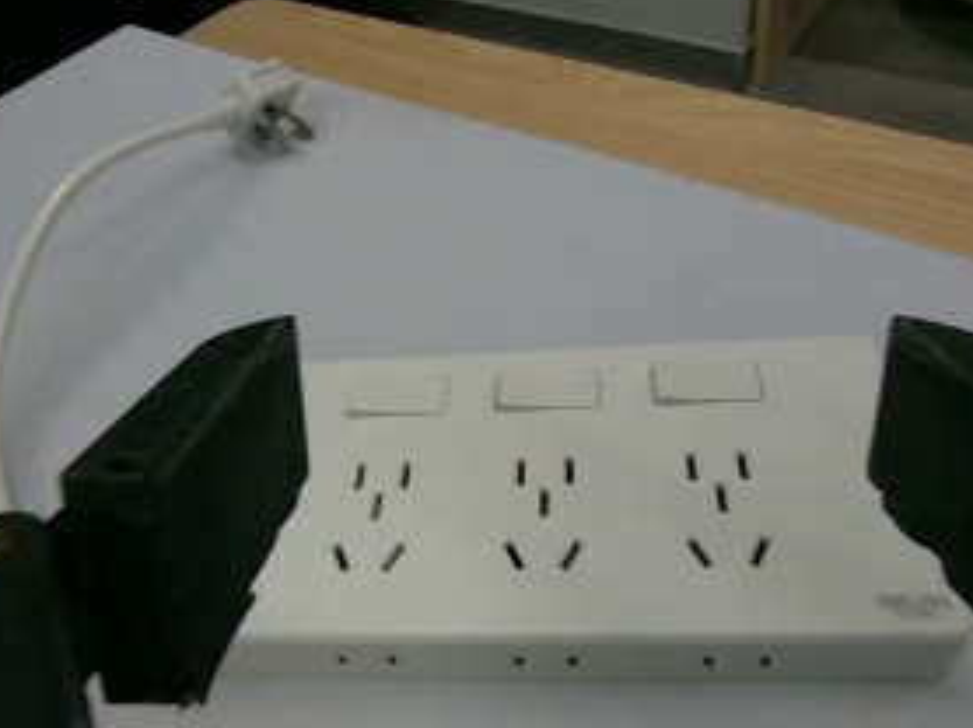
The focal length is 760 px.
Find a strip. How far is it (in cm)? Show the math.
Position in the image: (603, 502)
Edge pixels: (595, 351), (595, 677)
Apparent size = 677 - 351 = 326 px
Actual size ≈ 8.6 cm
Distance from the camera = focal length * actual size / apparent size = 760 * 8.6 / 326 = 20.0 cm
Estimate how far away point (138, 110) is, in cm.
42.2
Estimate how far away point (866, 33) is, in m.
1.536
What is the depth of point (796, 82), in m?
1.449
